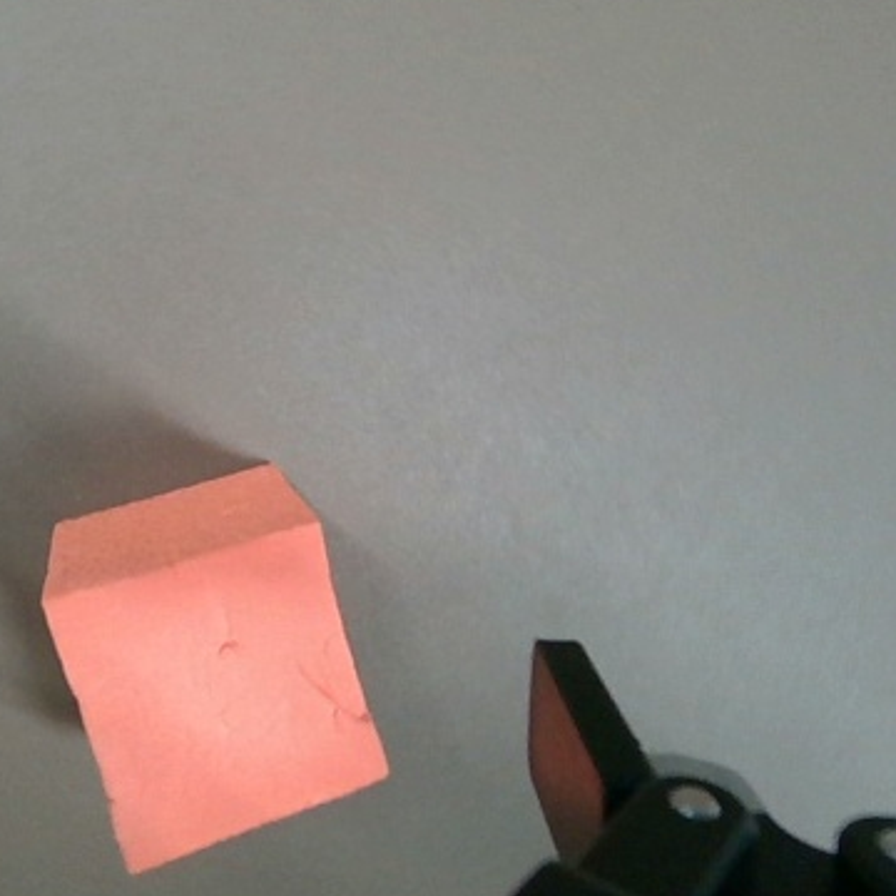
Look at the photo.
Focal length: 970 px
Prompt: 2.7 cm: is the small matte orange foam-like cube wider than that? Reply YES or NO.
Response: YES.

